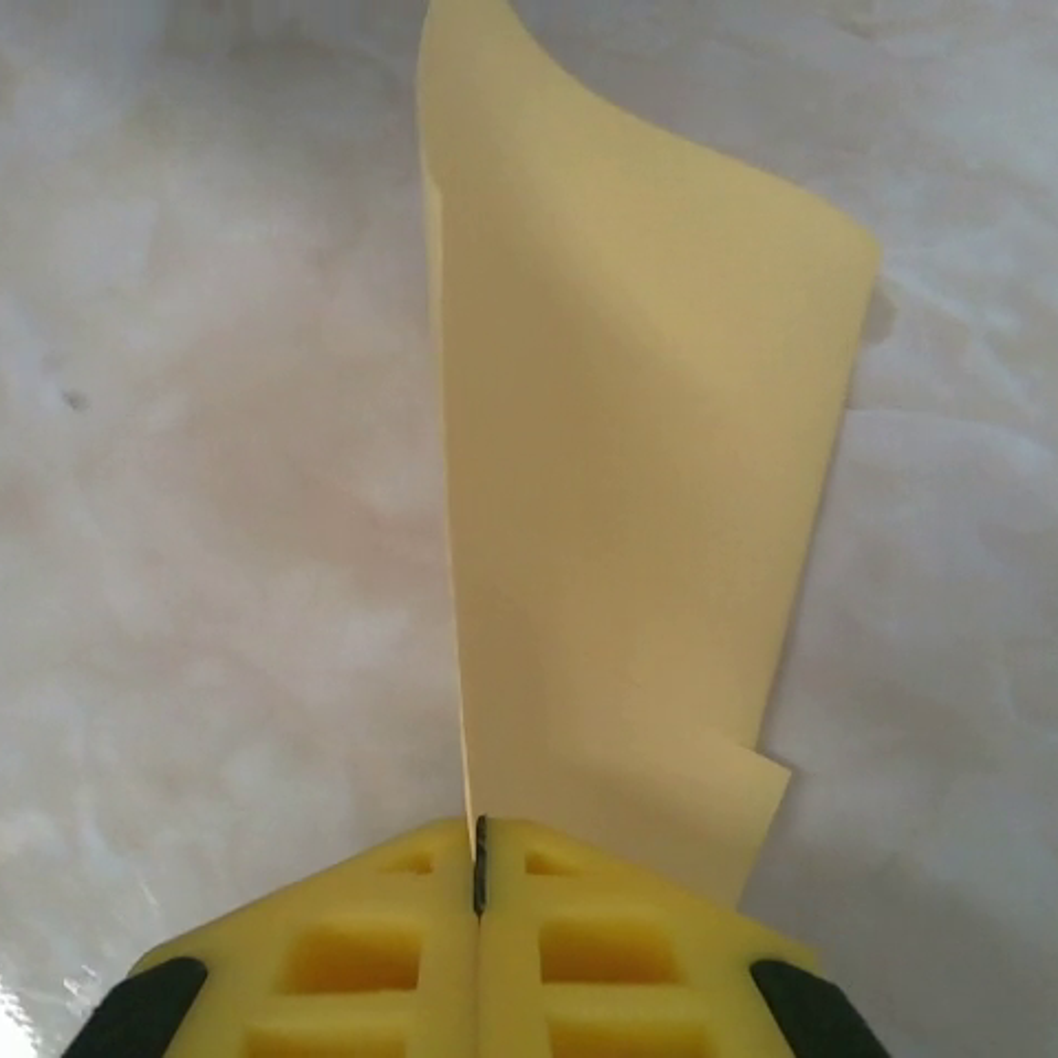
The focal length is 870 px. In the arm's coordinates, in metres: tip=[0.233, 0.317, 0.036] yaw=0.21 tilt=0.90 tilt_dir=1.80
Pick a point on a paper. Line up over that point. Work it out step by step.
Paper: pixel (633, 441)
Going straight down, the gripper lands at: (487, 885)
Gap right in the image: about 0.025 m
Gap up in the image: about 0.068 m
Image right, in the arm's axes = (cos(yaw), sin(yaw)) = (cos(0.21), sin(0.21)) = (0.978, 0.208)
Image up, in the arm's axes = (-sin(yaw), cos(yaw)) = (-0.208, 0.978)
Move = gap right * image right + gap up * image up = 0.025 * (0.978, 0.208) + 0.068 * (-0.208, 0.978) = (0.010, 0.072) m
New position = tip + move = (0.233, 0.317) + (0.010, 0.072) = (0.243, 0.389) m
Length of the move = sqrt(0.010^2 + 0.072^2) = 0.073 m
Lined up to begin with (within 0.02 m)? 0.073 >= 0.02, so no
